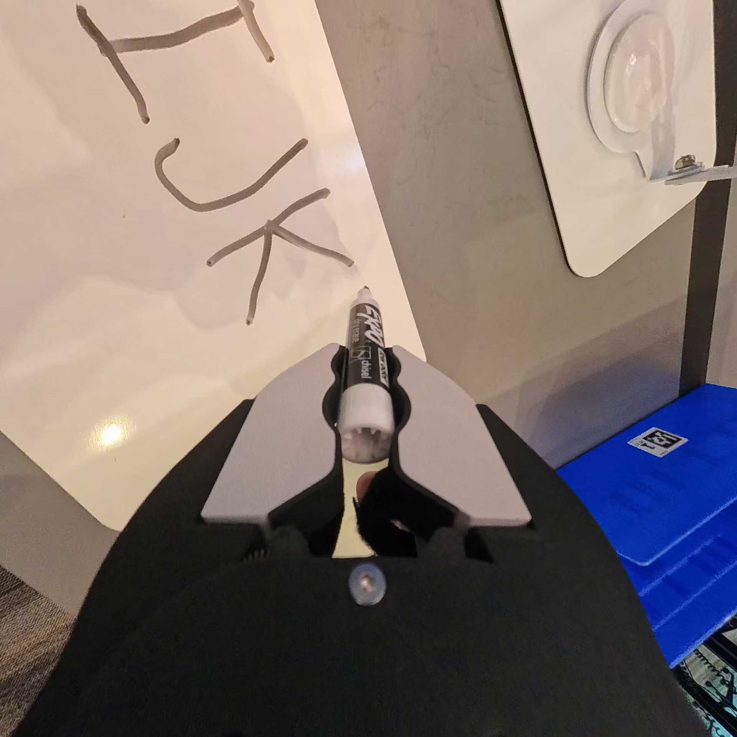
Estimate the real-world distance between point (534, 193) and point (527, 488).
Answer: about 228 millimetres
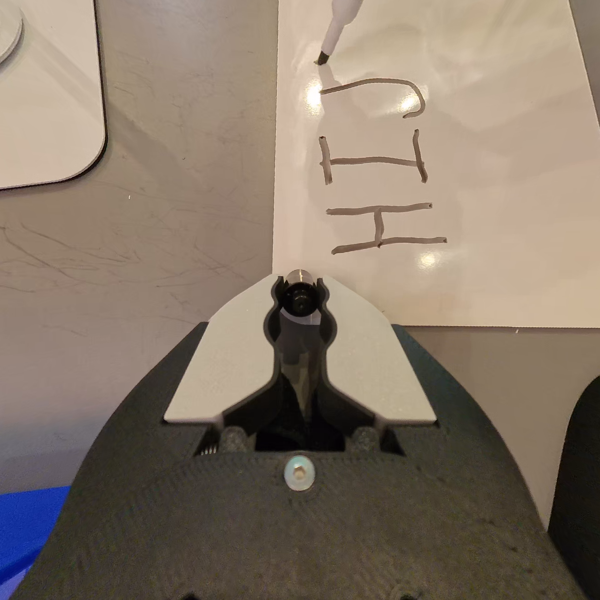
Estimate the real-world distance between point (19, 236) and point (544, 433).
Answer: about 316 millimetres
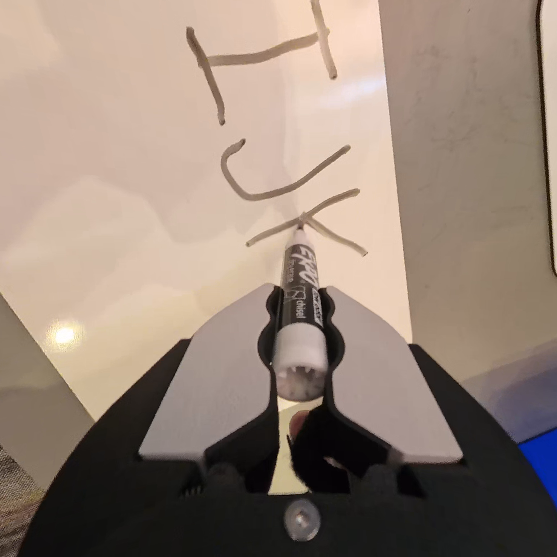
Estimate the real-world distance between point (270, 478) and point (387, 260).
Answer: about 198 millimetres
